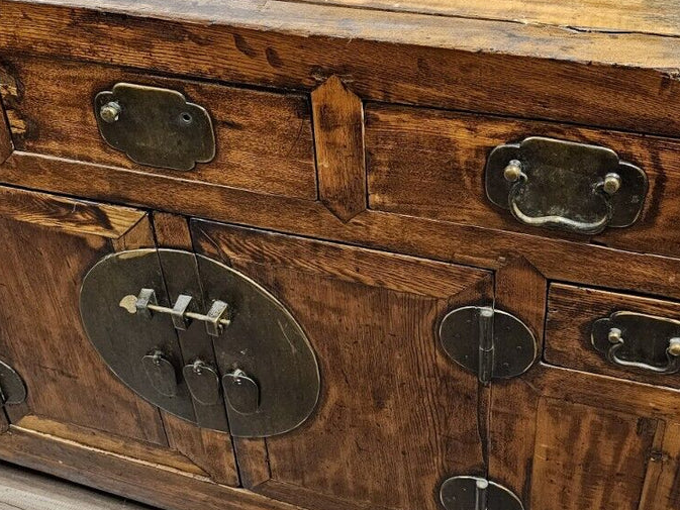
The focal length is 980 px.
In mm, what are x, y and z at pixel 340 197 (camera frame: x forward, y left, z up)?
(1029, 1, 61)

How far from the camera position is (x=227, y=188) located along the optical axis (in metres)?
1.08

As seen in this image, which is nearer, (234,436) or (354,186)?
(354,186)

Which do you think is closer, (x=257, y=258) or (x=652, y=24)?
(x=652, y=24)

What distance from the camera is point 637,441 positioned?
44.0 inches

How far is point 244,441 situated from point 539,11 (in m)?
0.75

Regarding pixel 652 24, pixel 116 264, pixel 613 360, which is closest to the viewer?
pixel 652 24

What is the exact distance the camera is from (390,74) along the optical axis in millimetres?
912

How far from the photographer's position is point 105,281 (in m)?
1.26

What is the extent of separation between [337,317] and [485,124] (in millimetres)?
338

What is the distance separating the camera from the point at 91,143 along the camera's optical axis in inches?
43.7

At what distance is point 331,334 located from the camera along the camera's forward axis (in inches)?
46.5

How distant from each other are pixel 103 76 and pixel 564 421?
2.11 feet

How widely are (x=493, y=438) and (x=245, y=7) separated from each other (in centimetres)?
59

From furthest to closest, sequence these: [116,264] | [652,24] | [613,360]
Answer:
[116,264], [613,360], [652,24]

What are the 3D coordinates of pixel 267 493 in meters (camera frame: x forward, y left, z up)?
(1.45, 0.11, -0.35)

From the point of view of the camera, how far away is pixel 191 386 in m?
1.33

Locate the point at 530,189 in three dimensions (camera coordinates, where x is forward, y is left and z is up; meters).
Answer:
(0.94, -0.18, 0.06)

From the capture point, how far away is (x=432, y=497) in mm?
1311

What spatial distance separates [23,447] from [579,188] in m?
1.07

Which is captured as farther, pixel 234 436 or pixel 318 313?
pixel 234 436

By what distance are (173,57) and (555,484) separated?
68cm

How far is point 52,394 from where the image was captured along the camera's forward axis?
1.49m
